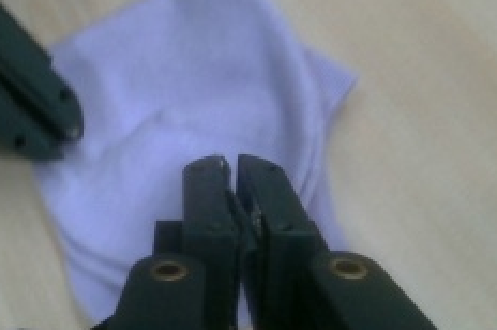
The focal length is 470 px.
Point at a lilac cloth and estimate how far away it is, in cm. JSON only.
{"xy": [193, 76], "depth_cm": 13.0}
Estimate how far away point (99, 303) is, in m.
0.112
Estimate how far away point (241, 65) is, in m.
0.123
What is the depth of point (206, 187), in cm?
8.8
